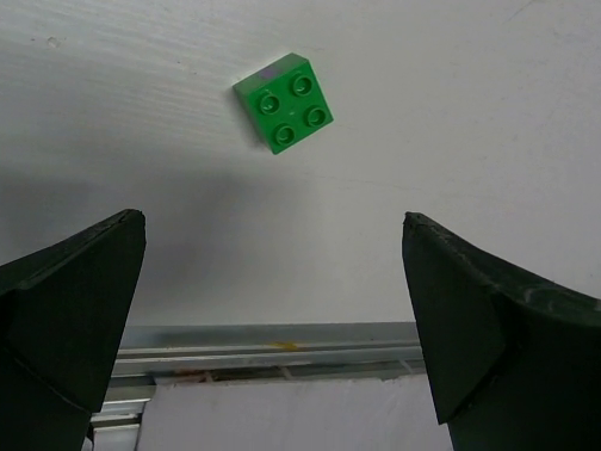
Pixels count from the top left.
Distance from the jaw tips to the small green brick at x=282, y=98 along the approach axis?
67 mm
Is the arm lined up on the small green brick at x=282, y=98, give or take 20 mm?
Yes
